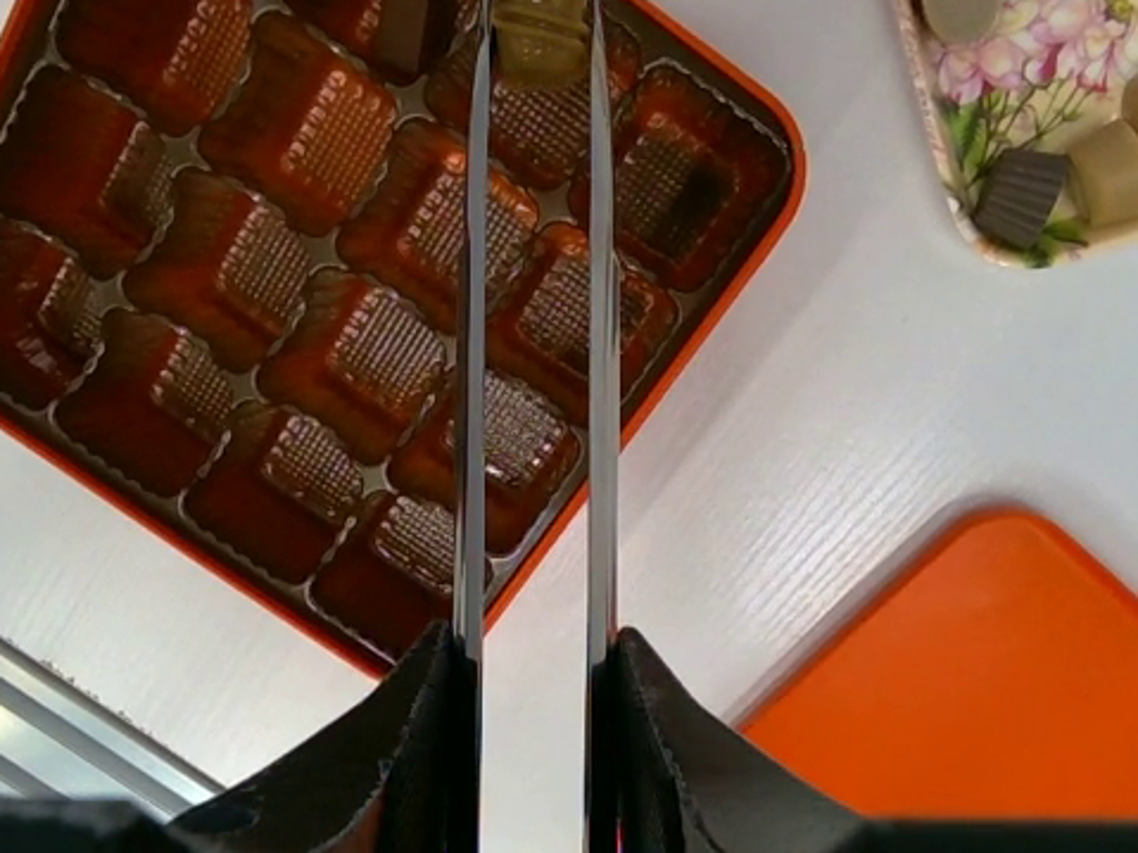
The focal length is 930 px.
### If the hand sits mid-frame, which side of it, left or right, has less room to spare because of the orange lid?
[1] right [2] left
1

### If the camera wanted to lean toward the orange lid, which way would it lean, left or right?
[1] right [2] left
1

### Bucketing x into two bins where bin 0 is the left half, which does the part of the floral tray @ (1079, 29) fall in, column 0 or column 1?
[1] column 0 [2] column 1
2

